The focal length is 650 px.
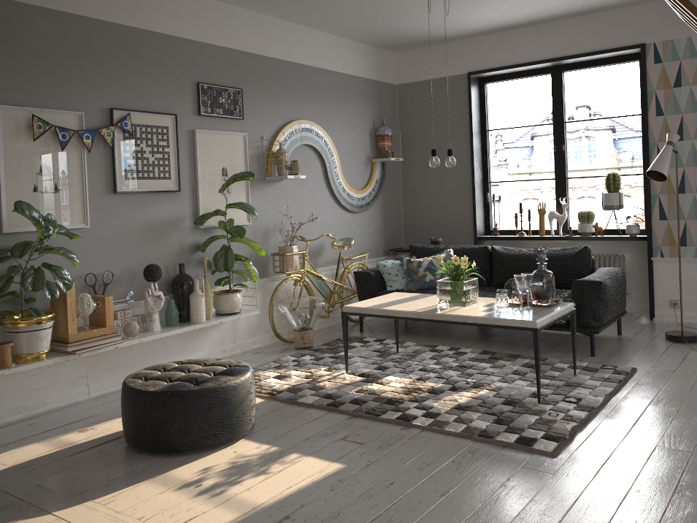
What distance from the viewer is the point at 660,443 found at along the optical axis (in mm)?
3289

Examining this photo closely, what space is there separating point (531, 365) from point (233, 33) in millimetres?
3655

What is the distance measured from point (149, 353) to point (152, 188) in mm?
1237

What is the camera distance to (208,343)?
536 centimetres

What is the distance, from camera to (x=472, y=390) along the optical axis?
4207 mm

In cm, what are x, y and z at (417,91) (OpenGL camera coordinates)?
(81, 199, -747)

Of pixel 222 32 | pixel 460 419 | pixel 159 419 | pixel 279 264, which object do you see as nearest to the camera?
pixel 159 419

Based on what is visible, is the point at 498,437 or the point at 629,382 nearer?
the point at 498,437

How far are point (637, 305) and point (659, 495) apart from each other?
4.18 meters

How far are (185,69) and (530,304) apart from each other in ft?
10.5

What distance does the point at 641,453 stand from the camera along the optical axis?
3183 millimetres

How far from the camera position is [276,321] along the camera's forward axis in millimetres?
6017

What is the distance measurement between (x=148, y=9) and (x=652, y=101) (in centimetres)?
459

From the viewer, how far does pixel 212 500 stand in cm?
289

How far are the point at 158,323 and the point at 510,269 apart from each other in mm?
3055

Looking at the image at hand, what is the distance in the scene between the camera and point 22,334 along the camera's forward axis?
3.83 metres

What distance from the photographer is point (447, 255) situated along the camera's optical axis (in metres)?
6.13

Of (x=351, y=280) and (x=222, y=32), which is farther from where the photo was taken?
(x=351, y=280)

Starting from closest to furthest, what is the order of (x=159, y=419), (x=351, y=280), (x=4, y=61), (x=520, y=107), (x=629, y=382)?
(x=159, y=419) < (x=4, y=61) < (x=629, y=382) < (x=351, y=280) < (x=520, y=107)

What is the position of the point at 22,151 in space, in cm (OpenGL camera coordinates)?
(-206, 69, -403)

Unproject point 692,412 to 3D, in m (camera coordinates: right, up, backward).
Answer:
(1.93, -0.84, -3.71)

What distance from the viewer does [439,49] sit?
7.24 metres

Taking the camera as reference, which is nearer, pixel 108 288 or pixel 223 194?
pixel 108 288
